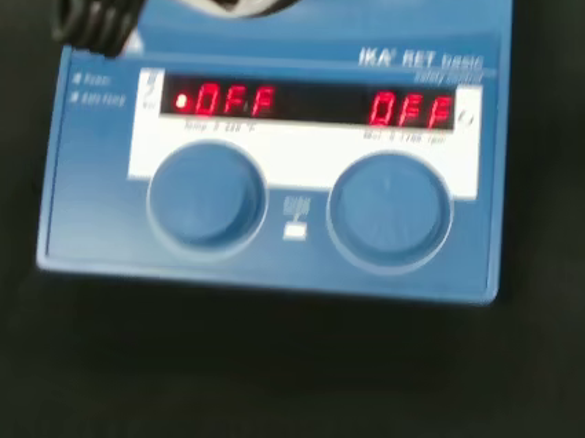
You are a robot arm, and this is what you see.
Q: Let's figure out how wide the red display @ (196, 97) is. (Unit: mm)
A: 14 mm
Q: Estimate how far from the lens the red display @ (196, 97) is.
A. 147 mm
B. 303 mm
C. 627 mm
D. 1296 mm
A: B
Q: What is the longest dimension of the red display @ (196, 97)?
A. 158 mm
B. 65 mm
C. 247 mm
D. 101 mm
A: D
